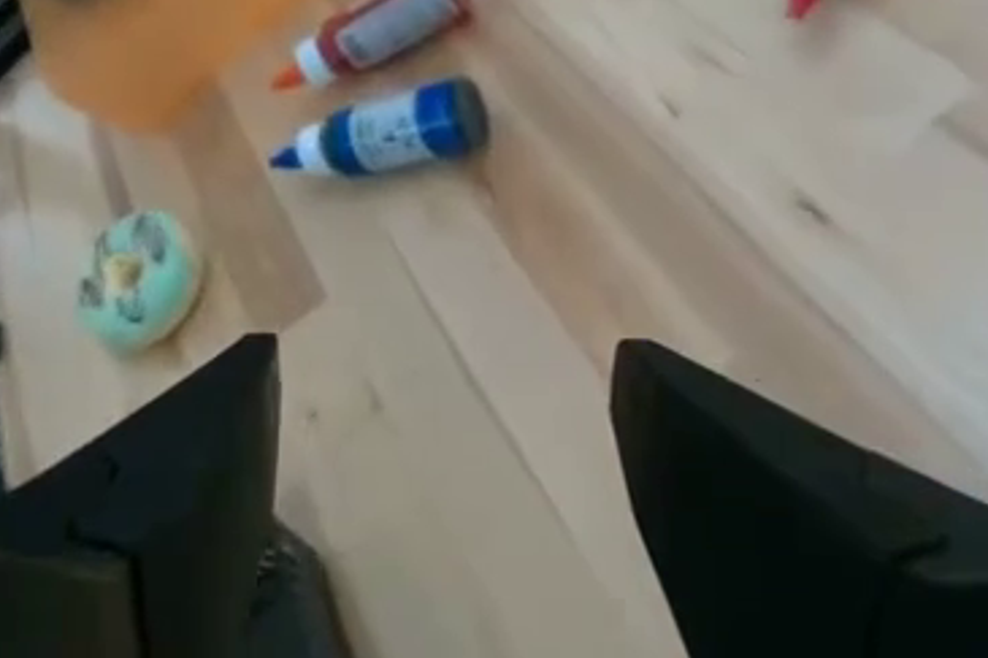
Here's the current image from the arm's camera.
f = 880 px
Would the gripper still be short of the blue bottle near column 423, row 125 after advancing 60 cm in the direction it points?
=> nope
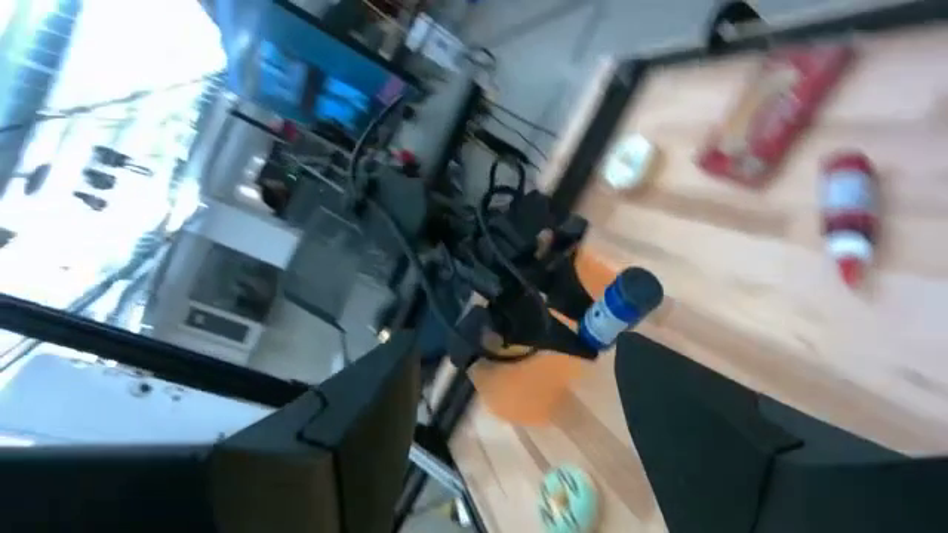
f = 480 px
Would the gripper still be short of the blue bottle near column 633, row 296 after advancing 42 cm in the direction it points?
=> nope
